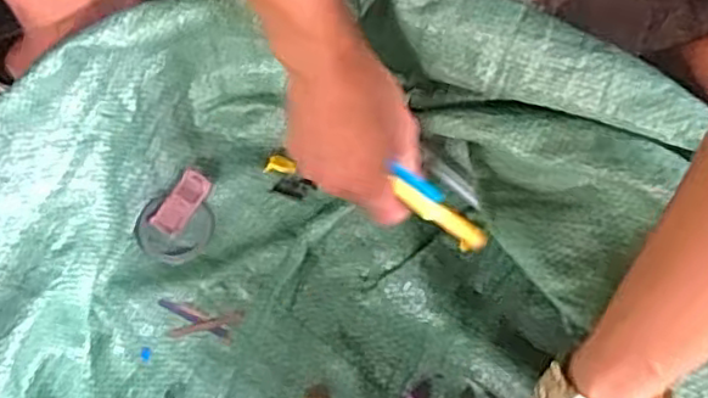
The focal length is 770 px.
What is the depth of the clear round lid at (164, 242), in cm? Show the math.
Endpoints: (133, 230), (214, 229)
Physical size: about 6.4 cm
Apparent size = sqrt((214 - 133)^2 + (230 - 229)^2) = 81 px
Depth = focal length * physical size / apparent size = 770 * 6.4 / 81 = 60.8 cm
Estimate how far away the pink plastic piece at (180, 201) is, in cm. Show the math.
Endpoints: (202, 173), (159, 231)
Physical size: about 5.7 cm
Apparent size = sqrt((202 - 159)^2 + (231 - 173)^2) = 72 px
Depth = focal length * physical size / apparent size = 770 * 5.7 / 72 = 61.0 cm
